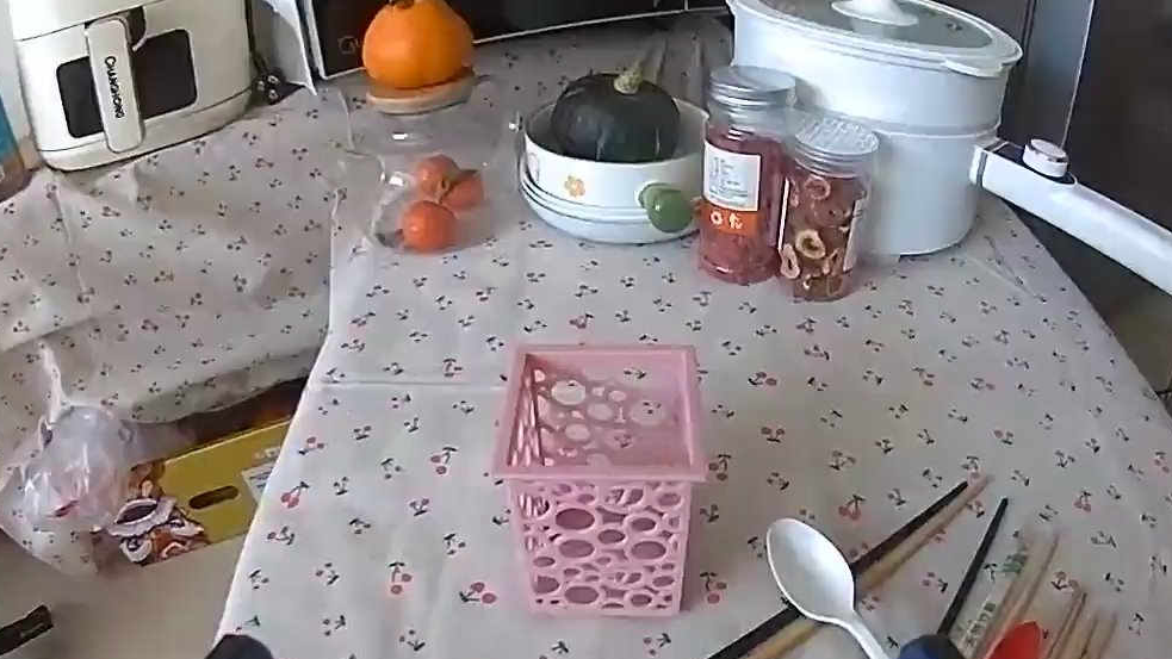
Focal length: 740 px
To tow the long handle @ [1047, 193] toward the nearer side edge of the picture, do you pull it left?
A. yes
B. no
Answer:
B
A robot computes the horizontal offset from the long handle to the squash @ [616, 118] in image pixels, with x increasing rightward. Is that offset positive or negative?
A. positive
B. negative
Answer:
B
